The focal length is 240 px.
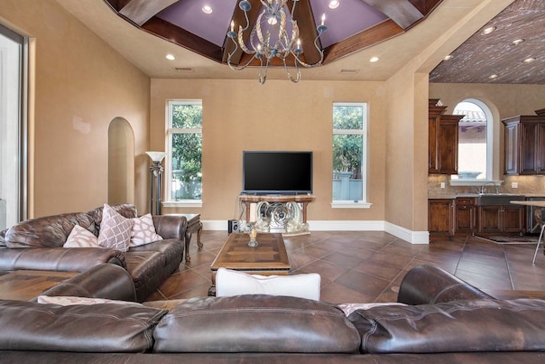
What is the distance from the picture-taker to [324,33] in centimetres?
393

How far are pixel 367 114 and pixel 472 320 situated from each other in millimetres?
5244

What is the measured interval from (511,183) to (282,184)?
5.03 meters

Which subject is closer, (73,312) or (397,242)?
(73,312)

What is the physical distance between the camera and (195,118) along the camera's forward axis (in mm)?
5306

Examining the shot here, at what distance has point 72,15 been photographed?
3068 mm

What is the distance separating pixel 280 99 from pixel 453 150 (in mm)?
3611

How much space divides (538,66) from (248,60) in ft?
17.9

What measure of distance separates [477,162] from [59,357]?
7.23 metres

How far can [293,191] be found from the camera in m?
5.01

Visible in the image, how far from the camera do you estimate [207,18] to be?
11.8 ft

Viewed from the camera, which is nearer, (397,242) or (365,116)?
(397,242)

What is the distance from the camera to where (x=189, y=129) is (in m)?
5.28

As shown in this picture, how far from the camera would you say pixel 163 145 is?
17.0 feet

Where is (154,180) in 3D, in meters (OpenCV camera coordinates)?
(-2.46, -0.04, 5.07)

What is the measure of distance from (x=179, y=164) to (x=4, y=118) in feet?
9.56

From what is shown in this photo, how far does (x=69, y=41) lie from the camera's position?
3040 mm

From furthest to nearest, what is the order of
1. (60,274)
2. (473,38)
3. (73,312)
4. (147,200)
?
(147,200) > (473,38) > (60,274) > (73,312)

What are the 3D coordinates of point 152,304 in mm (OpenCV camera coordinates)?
(-671, 681, 1362)

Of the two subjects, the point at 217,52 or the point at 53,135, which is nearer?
the point at 53,135

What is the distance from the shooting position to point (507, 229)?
15.9ft

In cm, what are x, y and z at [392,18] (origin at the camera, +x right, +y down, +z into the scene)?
(157, -214, 319)

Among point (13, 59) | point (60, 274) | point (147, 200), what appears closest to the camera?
point (60, 274)
